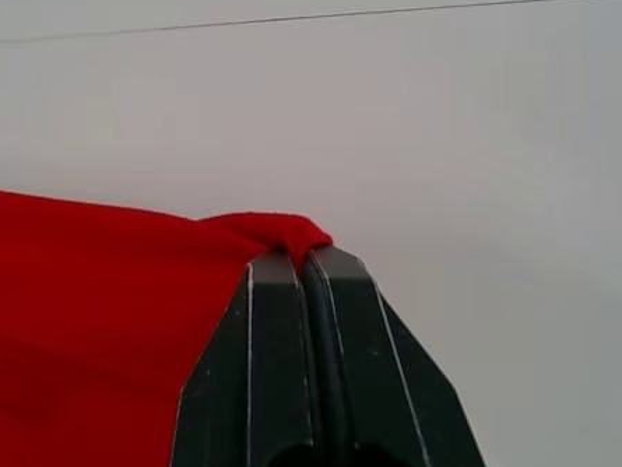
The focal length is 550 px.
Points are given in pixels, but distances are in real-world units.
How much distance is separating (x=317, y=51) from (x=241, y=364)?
0.533 feet

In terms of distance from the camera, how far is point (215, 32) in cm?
22.7

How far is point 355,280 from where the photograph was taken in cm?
7.5

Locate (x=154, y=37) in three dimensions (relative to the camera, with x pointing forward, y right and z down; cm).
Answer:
(23.9, -7.1, -8.9)

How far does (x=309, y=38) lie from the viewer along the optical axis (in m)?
0.21

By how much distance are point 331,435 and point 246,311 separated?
1.9cm

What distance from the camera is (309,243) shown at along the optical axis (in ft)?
0.32

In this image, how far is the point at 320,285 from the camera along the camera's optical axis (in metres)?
0.07

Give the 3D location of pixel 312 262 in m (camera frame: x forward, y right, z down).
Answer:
(0.083, 0.000, 0.004)

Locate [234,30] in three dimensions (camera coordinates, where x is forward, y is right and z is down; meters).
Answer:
(0.225, -0.032, -0.085)

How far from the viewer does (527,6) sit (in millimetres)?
185

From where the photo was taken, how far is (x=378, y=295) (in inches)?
2.88

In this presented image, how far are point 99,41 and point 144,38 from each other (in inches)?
1.08

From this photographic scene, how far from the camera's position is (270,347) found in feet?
0.22

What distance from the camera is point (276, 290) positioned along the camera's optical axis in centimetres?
7.4

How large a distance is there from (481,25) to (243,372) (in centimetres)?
16.4
